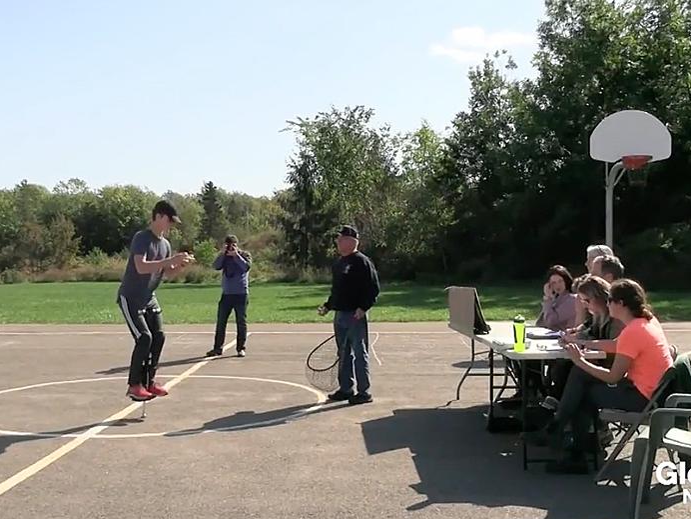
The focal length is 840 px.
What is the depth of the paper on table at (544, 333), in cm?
794.3
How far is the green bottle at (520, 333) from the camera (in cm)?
683.6
